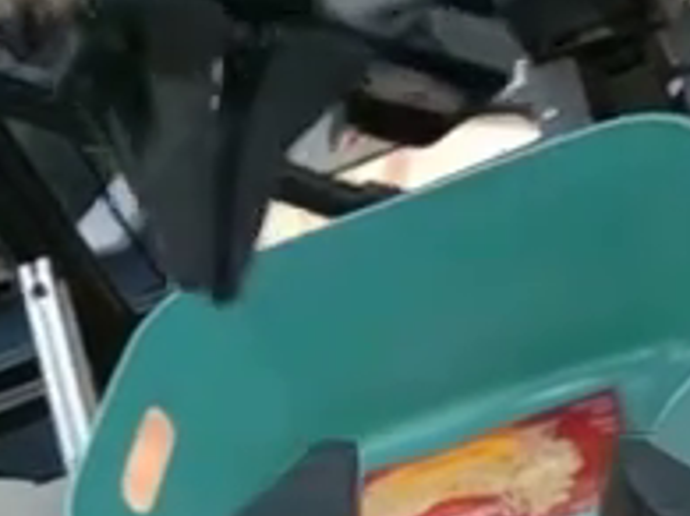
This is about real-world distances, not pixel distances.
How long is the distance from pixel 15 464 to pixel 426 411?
35.9 centimetres

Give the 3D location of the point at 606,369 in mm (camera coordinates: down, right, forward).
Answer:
(53, 124, 539)

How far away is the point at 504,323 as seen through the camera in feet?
1.783

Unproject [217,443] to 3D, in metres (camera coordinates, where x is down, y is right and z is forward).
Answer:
(0.090, -0.061, 0.555)

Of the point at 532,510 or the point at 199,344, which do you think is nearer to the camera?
the point at 532,510

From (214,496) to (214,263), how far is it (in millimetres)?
266

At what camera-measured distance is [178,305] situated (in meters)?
0.542

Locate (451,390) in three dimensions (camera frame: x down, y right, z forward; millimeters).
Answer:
(66, 53, 565)

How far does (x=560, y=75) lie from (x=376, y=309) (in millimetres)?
246

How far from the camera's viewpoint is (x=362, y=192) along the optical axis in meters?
0.667

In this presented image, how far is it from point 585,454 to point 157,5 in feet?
0.923

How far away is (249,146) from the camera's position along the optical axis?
313mm

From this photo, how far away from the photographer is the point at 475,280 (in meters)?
0.534

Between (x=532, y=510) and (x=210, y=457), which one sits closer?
(x=532, y=510)

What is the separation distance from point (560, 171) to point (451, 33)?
16.7 centimetres

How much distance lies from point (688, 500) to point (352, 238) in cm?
44.6

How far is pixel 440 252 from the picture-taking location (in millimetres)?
530

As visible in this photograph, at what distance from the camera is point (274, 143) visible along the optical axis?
12.50 inches

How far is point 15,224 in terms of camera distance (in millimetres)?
703

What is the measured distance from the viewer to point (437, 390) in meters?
0.567
